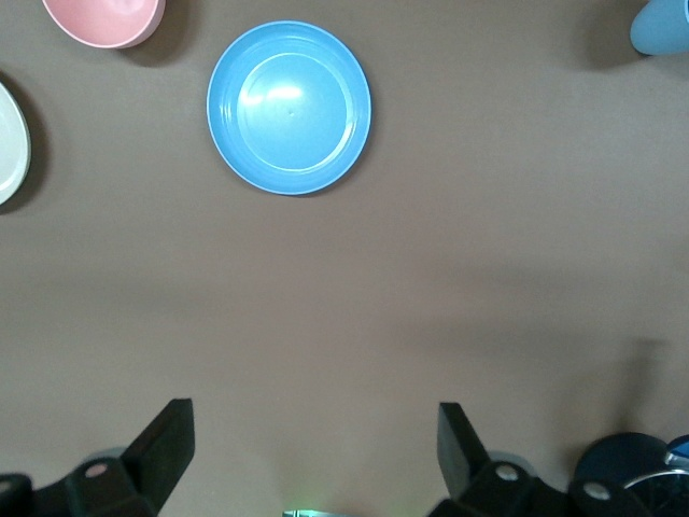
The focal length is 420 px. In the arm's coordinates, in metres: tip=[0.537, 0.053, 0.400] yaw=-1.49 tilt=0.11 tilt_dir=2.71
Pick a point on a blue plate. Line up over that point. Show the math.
Blue plate: pixel (287, 91)
Spot straight below the gripper: (352, 241)
Offset right in the image: about -0.077 m
Offset up in the image: about 0.191 m
Image right, in the arm's axes = (cos(yaw), sin(yaw)) = (cos(-1.49), sin(-1.49)) = (0.081, -0.997)
Image up, in the arm's axes = (-sin(yaw), cos(yaw)) = (0.997, 0.081)
Move = offset right * image right + offset up * image up = -0.077 * (0.081, -0.997) + 0.191 * (0.997, 0.081) = (0.184, 0.092) m
New position = tip + move = (0.537, 0.053) + (0.184, 0.092) = (0.721, 0.145) m
Distance to move = sqrt(0.184^2 + 0.092^2) = 0.206 m
Lined up already (within 0.02 m)? 0.206 >= 0.02, so no
